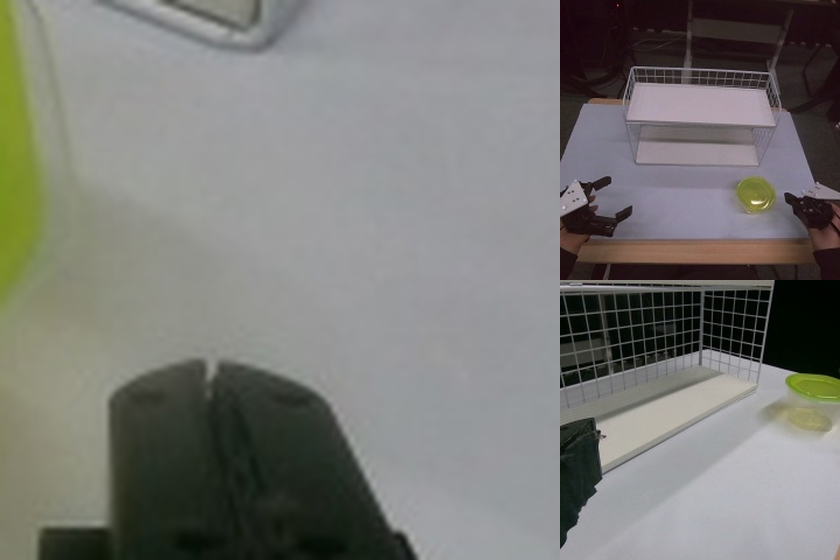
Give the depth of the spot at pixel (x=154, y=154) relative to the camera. 220 millimetres
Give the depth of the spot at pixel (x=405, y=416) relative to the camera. 192 millimetres
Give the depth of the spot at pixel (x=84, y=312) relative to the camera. 194 millimetres
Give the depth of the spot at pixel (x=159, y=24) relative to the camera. 243 millimetres
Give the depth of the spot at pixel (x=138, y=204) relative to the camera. 212 millimetres
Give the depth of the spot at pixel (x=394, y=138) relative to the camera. 234 millimetres
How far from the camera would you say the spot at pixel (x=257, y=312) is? 200 millimetres
